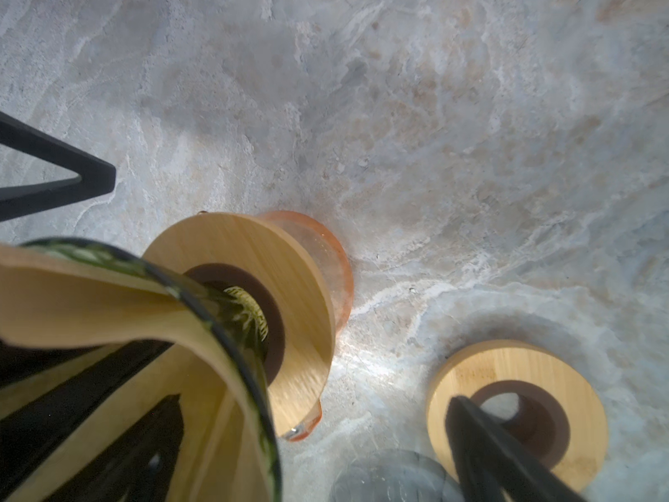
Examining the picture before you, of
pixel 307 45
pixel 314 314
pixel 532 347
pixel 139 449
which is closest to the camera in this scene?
pixel 139 449

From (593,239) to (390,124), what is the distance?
0.146 metres

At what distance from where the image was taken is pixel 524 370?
0.178 metres

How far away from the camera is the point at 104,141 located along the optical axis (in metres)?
0.230

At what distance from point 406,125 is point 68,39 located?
29.1 cm

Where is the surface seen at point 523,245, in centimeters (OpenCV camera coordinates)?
(12.4, -0.3, 19.5)

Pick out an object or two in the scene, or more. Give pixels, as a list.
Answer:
- loose bamboo ring (496,369)
- coffee filter (78,299)

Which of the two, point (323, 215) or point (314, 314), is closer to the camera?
point (314, 314)

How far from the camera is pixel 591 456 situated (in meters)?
0.177

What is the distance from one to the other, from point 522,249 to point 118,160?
320 millimetres

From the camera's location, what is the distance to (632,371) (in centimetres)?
19.5

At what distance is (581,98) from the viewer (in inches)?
7.16

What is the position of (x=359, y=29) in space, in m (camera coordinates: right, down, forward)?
(0.016, -0.142, 0.194)

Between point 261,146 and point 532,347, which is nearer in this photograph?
point 532,347

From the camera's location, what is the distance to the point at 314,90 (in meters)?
0.202

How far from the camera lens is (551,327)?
0.198 metres

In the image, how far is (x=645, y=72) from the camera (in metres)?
0.177

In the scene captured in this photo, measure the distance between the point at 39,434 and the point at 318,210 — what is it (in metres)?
0.173
